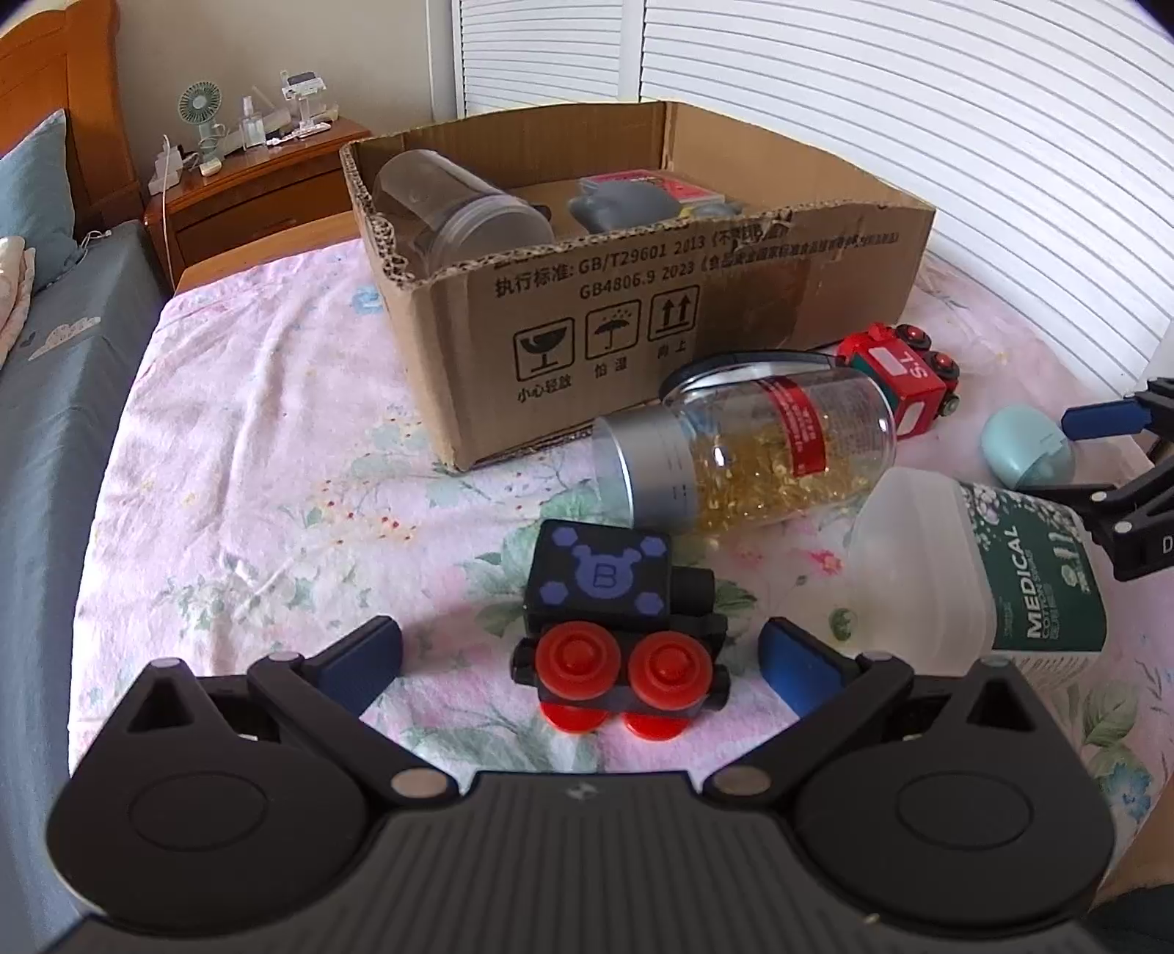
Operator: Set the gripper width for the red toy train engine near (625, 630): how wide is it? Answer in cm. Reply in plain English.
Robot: A grasp on the red toy train engine near (625, 630) requires a jaw opening of about 4.9 cm.
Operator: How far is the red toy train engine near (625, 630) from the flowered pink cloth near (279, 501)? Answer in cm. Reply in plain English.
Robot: The actual distance between the red toy train engine near (625, 630) and the flowered pink cloth near (279, 501) is close to 13.6 cm.
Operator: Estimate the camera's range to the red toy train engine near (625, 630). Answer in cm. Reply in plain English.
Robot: From where the picture was taken, the red toy train engine near (625, 630) is about 12.7 cm away.
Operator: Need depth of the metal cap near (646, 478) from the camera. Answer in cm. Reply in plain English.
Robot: The metal cap near (646, 478) lies at roughly 14.2 cm from the camera.
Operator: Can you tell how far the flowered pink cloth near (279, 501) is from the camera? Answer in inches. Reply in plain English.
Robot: Measured from the camera, the flowered pink cloth near (279, 501) is 7.1 in away.
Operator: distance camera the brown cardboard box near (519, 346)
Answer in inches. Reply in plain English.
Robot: Measured from the camera, the brown cardboard box near (519, 346) is 6.2 in away.
